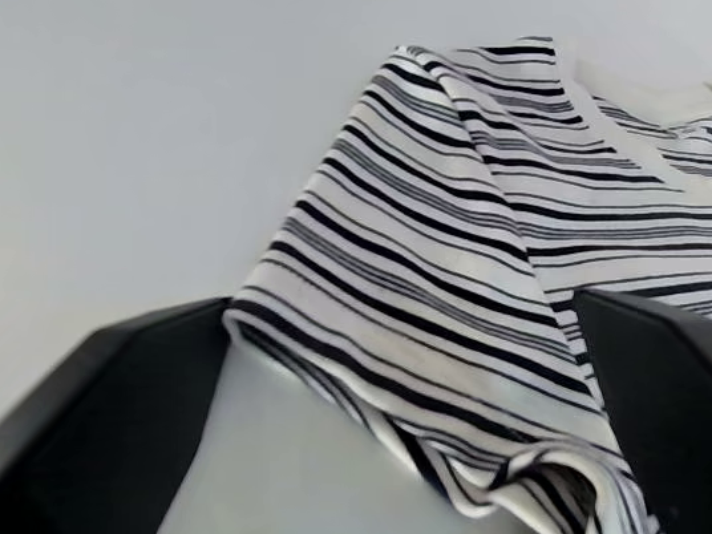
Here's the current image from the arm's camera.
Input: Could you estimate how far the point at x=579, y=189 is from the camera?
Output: 17.5cm
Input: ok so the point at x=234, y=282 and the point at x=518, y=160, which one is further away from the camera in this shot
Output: The point at x=518, y=160
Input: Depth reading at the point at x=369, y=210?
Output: 13.4cm
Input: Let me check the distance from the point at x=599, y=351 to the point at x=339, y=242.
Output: 7.4cm
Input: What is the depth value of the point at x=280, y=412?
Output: 9.8cm
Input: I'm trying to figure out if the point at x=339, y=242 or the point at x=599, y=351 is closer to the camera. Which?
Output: The point at x=599, y=351
